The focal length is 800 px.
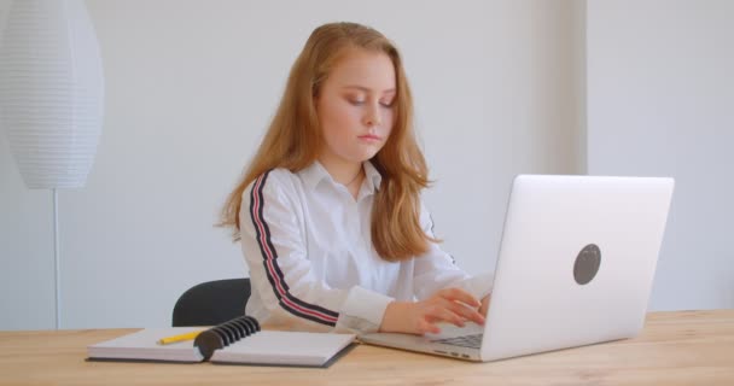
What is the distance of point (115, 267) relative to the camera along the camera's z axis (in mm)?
3047

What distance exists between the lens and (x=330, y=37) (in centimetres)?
173

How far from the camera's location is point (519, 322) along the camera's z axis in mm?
1000

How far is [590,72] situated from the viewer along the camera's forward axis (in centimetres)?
319

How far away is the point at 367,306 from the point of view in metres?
1.26

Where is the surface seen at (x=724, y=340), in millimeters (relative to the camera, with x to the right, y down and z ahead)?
(526, 217, 1174)

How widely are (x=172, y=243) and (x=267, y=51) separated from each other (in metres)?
0.83

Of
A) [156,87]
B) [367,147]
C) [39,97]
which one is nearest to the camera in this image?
[367,147]

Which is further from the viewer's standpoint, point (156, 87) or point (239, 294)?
point (156, 87)

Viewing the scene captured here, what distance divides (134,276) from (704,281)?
227 cm

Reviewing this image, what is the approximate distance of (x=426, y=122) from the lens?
3256 millimetres

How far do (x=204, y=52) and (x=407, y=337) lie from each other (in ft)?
7.10

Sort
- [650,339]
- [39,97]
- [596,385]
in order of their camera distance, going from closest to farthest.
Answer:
[596,385], [650,339], [39,97]

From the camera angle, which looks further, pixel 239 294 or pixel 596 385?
pixel 239 294

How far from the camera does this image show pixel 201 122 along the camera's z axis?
3080 millimetres

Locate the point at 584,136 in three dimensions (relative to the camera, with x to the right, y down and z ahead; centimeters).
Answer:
(88, -23, 323)

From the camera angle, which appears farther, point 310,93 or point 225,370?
point 310,93

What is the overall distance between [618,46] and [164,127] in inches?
71.6

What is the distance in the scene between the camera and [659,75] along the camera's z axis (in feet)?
10.6

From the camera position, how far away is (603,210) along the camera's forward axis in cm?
103

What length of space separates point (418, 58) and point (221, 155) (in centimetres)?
88

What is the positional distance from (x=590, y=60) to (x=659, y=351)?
229 centimetres

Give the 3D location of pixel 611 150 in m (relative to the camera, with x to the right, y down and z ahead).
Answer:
(0.98, -0.17, 3.21)
